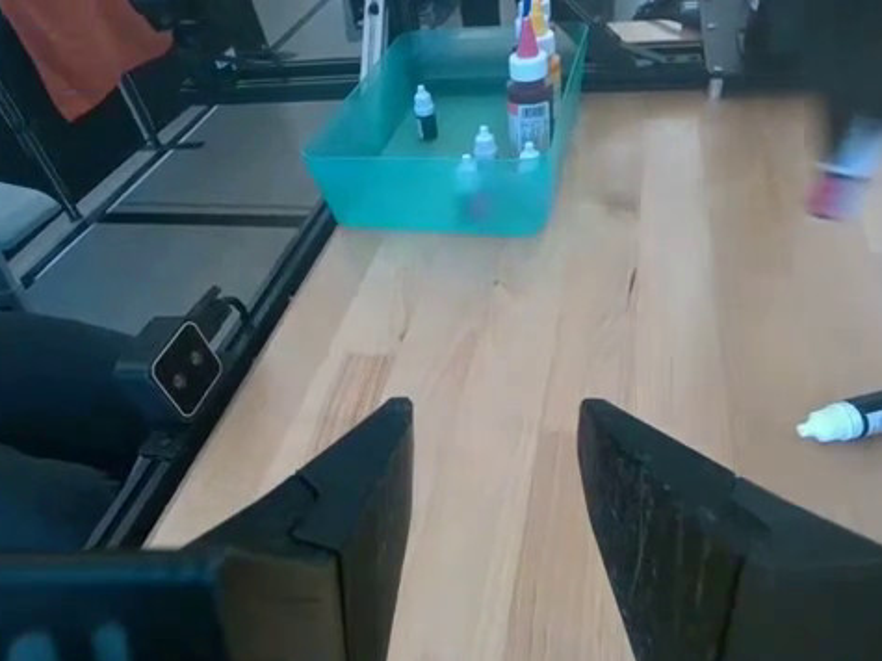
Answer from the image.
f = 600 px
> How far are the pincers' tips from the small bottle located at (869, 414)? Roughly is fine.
10 inches
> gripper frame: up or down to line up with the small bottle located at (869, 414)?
down
